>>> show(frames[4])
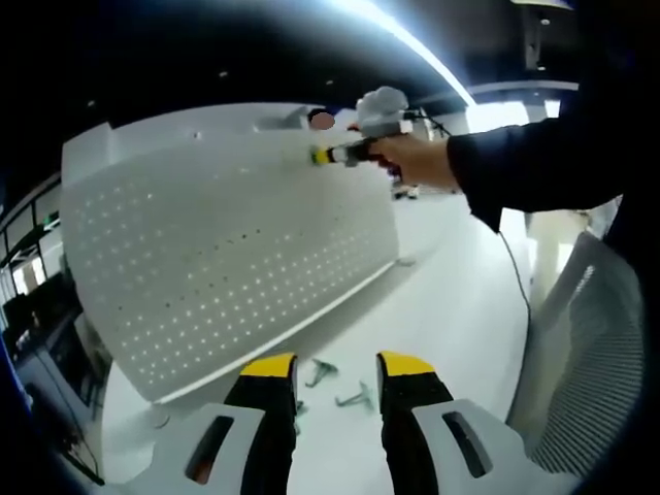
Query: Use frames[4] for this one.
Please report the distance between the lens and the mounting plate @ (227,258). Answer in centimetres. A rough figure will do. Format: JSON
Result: {"estimate_cm": 31}
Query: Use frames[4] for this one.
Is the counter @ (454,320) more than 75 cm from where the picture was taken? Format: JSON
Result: {"estimate": false}
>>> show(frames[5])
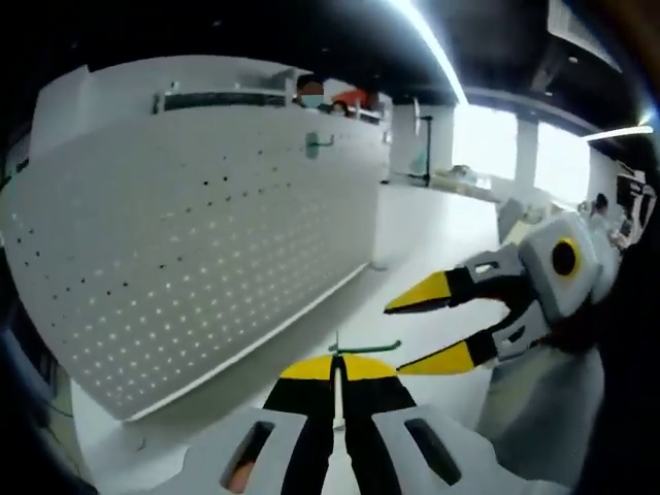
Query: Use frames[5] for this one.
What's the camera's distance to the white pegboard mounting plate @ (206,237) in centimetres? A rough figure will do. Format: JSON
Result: {"estimate_cm": 23}
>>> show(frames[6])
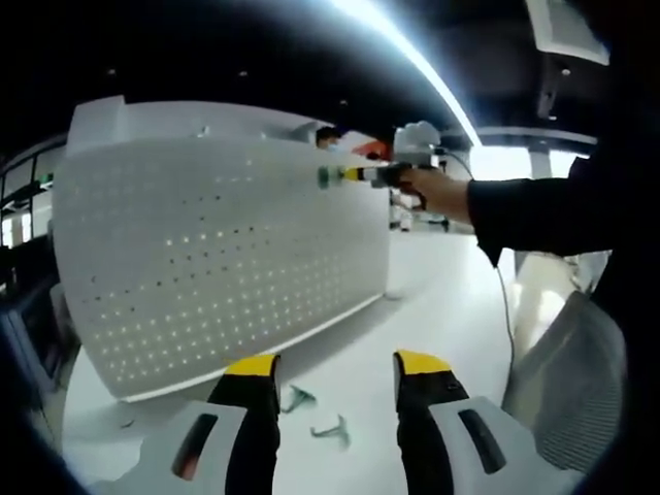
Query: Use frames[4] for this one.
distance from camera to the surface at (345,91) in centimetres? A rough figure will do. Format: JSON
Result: {"estimate_cm": 300}
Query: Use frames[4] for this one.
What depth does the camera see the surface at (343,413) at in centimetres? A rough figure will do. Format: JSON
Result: {"estimate_cm": 21}
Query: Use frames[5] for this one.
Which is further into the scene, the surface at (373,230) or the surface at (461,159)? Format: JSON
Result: {"estimate": "surface at (461,159)"}
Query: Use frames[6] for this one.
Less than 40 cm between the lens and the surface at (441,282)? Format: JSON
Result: {"estimate": false}
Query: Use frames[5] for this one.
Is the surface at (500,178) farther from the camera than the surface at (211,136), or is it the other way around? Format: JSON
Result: {"estimate": "surface at (500,178)"}
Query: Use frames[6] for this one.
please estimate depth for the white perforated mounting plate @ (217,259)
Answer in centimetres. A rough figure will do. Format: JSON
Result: {"estimate_cm": 28}
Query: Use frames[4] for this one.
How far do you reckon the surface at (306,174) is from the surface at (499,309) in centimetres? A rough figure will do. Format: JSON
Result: {"estimate_cm": 44}
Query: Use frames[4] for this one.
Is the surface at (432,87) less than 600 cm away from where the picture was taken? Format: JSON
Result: {"estimate": true}
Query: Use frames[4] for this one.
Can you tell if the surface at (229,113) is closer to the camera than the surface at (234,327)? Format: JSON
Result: {"estimate": false}
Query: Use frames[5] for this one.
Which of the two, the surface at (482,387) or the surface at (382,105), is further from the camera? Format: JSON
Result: {"estimate": "surface at (382,105)"}
